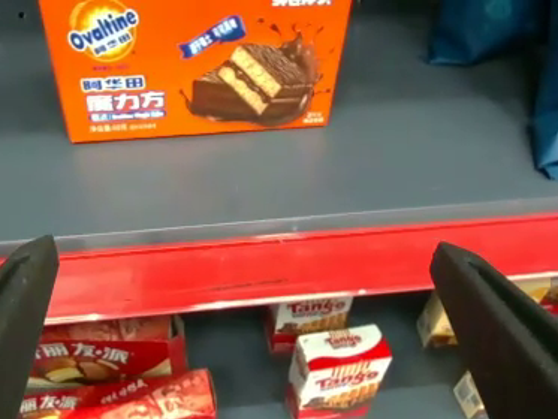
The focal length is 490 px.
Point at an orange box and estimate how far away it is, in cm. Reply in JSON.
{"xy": [192, 68], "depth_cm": 30.0}
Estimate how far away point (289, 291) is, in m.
0.284
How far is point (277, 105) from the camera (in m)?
0.322
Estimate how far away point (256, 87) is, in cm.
31.2
